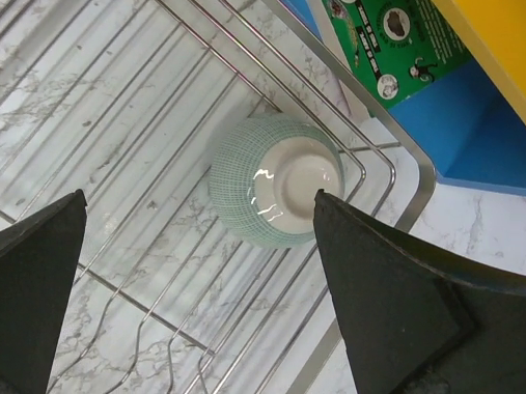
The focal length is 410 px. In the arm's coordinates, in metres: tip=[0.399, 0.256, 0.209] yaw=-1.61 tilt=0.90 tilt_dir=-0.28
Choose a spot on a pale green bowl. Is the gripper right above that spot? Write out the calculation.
Pale green bowl: at (278, 178)
Going straight down, the gripper lands at: (133, 174)
Offset right in the picture ≈ 0.089 m
Offset up in the picture ≈ 0.000 m
Picture right, in the arm's axes = (cos(yaw), sin(yaw)) = (cos(-1.61), sin(-1.61)) = (-0.039, -0.999)
Picture up, in the arm's axes = (-sin(yaw), cos(yaw)) = (0.999, -0.039)
Move = offset right × picture right + offset up × picture up = 0.089 × (-0.039, -0.999) + 0.000 × (0.999, -0.039) = (-0.003, -0.089) m
Goal = tip + move = (0.399, 0.256) + (-0.003, -0.089) = (0.396, 0.167) m
Distance to move = √((-0.003)² + (-0.089)²) = 0.089 m
Lined up (within 0.02 m)? 0.089 ≥ 0.02, so no
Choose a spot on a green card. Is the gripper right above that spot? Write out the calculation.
Green card: at (387, 13)
Going straight down, the gripper lands at: (133, 174)
Offset right in the picture ≈ 0.218 m
Offset up in the picture ≈ 0.140 m
Picture right, in the arm's axes = (cos(yaw), sin(yaw)) = (cos(-1.61), sin(-1.61)) = (-0.039, -0.999)
Picture up, in the arm's axes = (-sin(yaw), cos(yaw)) = (0.999, -0.039)
Move = offset right × picture right + offset up × picture up = 0.218 × (-0.039, -0.999) + 0.140 × (0.999, -0.039) = (0.131, -0.223) m
Goal = tip + move = (0.399, 0.256) + (0.131, -0.223) = (0.530, 0.033) m
Distance to move = √(0.131² + (-0.223)²) = 0.259 m
Lined up (within 0.02 m)? 0.259 ≥ 0.02, so no
